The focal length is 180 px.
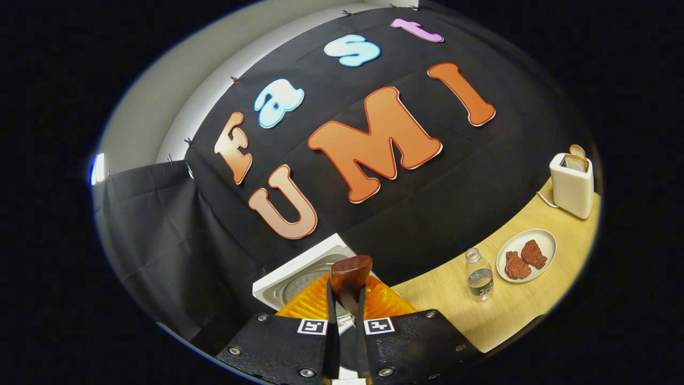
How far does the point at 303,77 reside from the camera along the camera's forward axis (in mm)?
516

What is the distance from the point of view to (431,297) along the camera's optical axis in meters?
0.411

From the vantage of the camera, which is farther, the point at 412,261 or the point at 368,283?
the point at 412,261

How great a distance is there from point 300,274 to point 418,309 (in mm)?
414

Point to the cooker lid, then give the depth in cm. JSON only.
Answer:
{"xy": [299, 275], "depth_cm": 26.7}

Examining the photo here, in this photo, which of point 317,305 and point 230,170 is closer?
point 317,305

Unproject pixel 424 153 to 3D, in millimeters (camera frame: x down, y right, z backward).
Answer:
(-157, 253, -503)

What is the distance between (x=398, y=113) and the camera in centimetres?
48.4

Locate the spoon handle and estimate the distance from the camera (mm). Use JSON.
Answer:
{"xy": [350, 274], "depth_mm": 99}

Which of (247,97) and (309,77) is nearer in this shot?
(309,77)

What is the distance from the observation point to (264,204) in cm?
70.6

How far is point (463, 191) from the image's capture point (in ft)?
1.647

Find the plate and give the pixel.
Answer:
(526,255)

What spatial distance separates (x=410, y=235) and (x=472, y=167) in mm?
361

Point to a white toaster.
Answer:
[573,184]

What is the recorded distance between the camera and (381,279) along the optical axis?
26.33 inches

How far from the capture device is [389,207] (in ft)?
1.893

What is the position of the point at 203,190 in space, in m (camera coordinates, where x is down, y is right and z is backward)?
(-0.037, -0.845, -0.759)

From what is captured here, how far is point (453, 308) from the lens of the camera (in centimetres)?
30.3

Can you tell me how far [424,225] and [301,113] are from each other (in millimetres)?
645

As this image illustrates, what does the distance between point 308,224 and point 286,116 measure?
1.639 ft

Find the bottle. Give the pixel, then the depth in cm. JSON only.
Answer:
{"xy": [476, 275], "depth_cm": 23.8}
